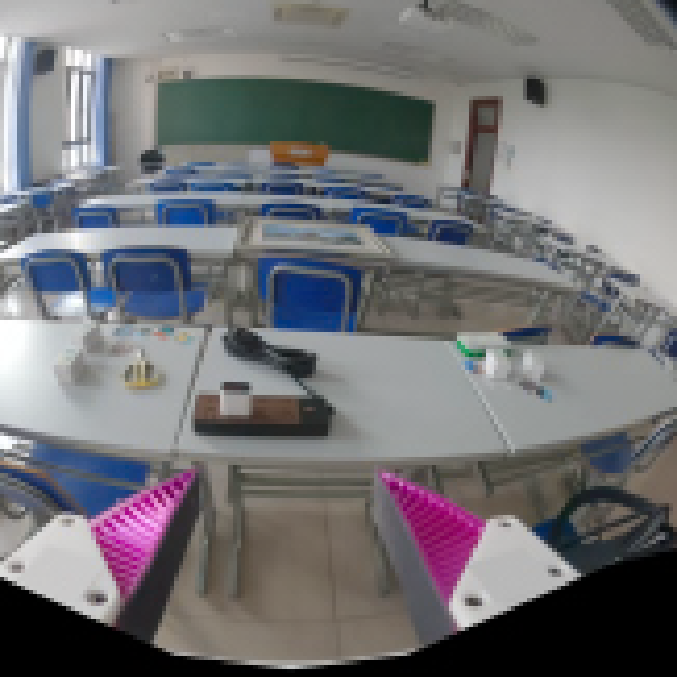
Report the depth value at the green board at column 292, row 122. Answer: Looks like 234 inches.
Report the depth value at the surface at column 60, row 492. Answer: Looks like 16 inches.
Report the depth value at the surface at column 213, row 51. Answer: Looks like 190 inches.
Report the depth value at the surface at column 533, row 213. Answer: Looks like 181 inches.
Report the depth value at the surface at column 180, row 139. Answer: Looks like 222 inches.
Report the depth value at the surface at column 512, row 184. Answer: Looks like 198 inches.
